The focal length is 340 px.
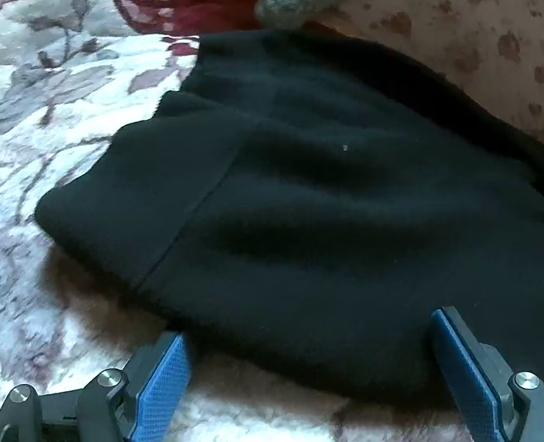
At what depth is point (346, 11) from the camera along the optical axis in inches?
12.27

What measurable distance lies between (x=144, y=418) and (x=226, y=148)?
0.10 metres

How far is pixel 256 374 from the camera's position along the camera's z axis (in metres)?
0.11

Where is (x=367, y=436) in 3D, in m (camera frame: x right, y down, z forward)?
(0.031, 0.075, 0.099)

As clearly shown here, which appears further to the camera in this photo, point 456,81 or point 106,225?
point 456,81

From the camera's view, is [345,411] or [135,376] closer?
[135,376]

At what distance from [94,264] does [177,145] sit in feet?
0.18

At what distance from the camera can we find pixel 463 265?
138mm

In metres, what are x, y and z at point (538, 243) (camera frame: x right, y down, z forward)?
(0.151, 0.013, 0.153)

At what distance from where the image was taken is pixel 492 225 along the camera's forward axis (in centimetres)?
15.6

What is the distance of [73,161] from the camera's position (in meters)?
0.17

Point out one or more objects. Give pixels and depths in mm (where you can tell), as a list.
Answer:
- plush floral blanket [16, 84]
- black pants [351, 218]: 133 mm

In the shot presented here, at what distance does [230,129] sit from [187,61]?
16.2cm

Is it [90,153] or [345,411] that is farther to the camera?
[90,153]

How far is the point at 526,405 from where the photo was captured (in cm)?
5.4

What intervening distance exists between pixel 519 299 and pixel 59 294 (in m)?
0.20

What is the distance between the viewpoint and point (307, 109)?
19.0cm

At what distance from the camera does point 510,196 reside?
0.17 m
